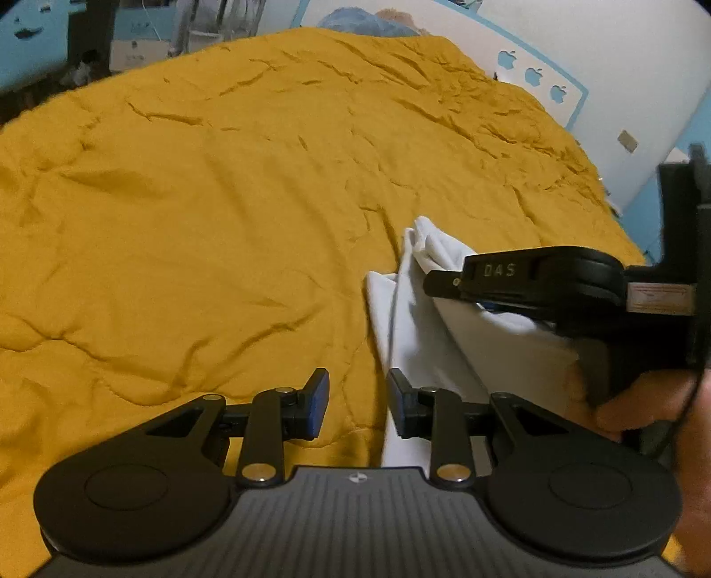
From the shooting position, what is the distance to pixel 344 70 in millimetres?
746

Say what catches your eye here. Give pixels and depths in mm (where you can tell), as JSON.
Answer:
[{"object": "bedspread", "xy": [222, 222], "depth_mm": 264}, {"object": "shirt", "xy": [426, 338]}]

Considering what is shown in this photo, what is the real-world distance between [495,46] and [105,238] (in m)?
1.817

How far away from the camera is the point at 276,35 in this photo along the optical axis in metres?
0.644

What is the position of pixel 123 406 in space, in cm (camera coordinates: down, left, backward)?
(6.2, 13.1, -14.6)

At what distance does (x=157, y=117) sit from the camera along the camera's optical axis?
0.338 meters

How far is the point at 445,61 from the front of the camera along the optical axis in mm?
1004

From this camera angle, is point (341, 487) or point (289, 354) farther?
point (289, 354)

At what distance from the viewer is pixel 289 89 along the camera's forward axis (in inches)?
21.81

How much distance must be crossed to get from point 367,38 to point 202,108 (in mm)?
851

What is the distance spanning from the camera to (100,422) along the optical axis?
13.2 cm

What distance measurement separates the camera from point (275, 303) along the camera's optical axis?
23.5 centimetres

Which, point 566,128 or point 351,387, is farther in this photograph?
point 566,128

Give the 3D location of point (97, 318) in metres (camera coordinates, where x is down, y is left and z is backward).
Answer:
(0.014, 0.170, -0.168)

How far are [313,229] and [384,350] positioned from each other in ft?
0.442

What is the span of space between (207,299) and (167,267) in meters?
0.043

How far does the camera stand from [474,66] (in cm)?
101.5

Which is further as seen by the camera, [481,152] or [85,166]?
[481,152]
